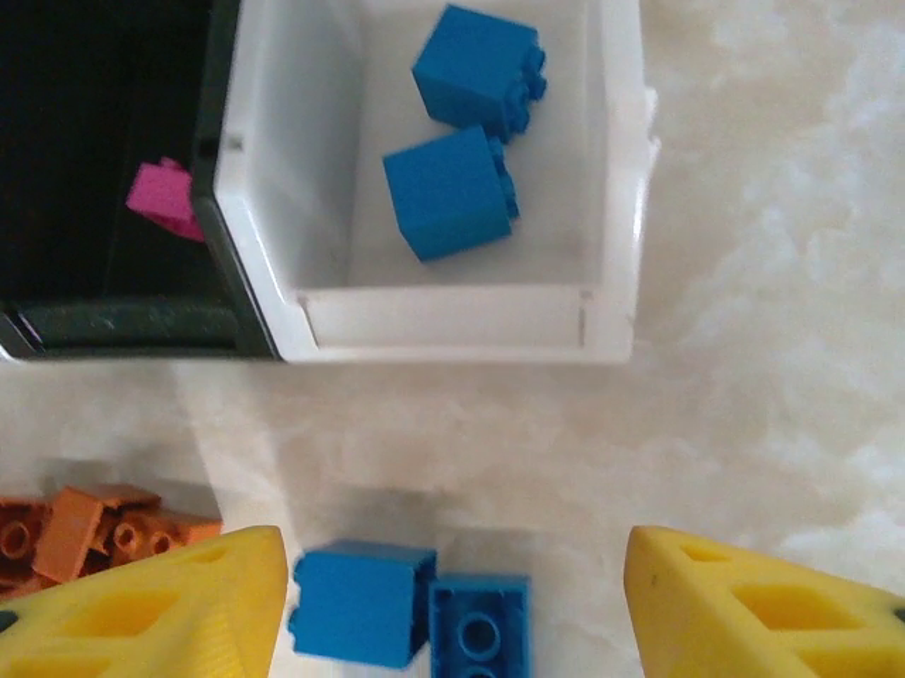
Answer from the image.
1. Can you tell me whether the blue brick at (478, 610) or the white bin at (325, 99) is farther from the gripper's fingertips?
the white bin
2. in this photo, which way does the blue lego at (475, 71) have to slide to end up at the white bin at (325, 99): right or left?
left
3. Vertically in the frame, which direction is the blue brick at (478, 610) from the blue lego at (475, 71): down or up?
down
